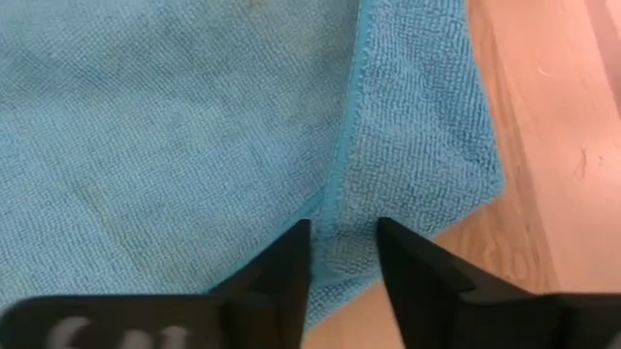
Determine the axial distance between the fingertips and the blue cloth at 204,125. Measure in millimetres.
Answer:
34 mm
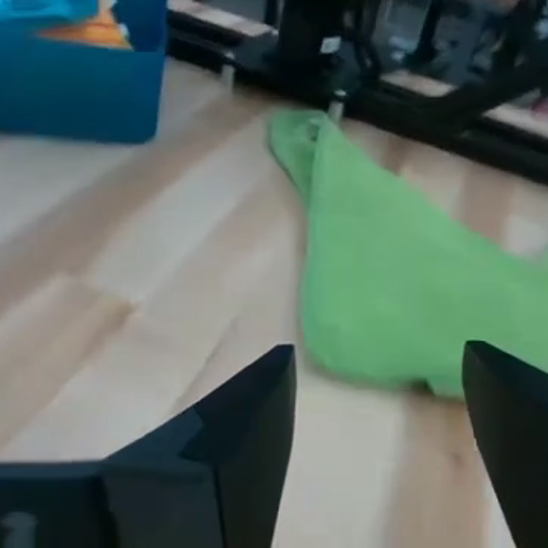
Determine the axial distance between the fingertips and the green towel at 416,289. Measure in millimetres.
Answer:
171 mm
